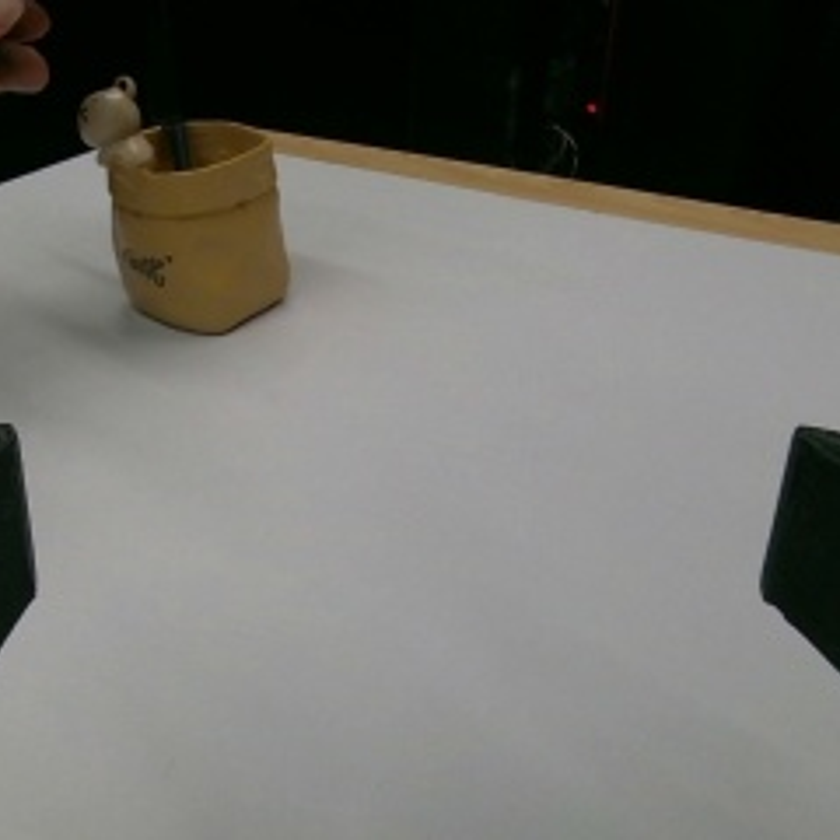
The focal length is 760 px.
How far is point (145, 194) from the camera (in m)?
0.318
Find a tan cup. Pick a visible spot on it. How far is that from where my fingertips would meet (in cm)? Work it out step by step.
Where the fingertips would meet: pixel (387, 464), depth ≈ 11.2 cm
Tan cup: pixel (197, 222), depth ≈ 32.0 cm
Forward = object depth − fingertip depth = 32.0 − 11.2 = 20.8 cm
Right of the fingertips ≈ -6.3 cm
Down from the fingertips ≈ -9.0 cm
Straight-line distance = √(forward² + right² + down²) = √(20.8² + (-6.3)² + (-9.0)²) = 23.5 cm
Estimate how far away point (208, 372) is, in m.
0.324
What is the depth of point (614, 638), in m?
0.198
